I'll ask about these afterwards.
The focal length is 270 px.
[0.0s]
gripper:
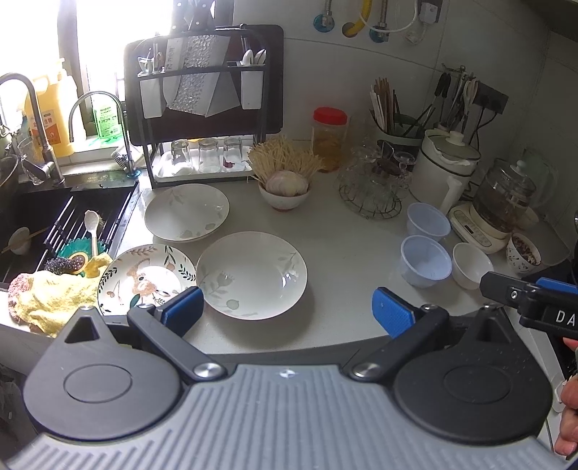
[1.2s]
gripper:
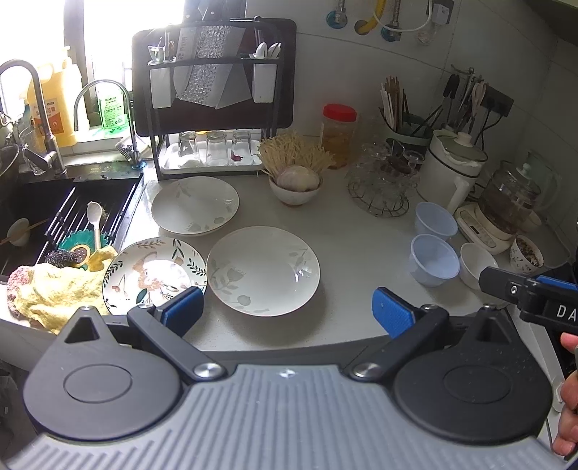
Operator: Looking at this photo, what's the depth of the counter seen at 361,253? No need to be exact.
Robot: approximately 21 in
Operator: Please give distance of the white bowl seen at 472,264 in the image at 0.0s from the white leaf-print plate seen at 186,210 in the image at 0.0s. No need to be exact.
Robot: approximately 27 in
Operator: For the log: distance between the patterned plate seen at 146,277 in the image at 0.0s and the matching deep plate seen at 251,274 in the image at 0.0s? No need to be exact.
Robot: approximately 8 in
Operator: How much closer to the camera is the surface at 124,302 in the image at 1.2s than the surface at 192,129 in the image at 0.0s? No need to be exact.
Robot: 10 in
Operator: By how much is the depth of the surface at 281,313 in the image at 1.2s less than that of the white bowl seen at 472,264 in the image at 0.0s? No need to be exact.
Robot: 6 in
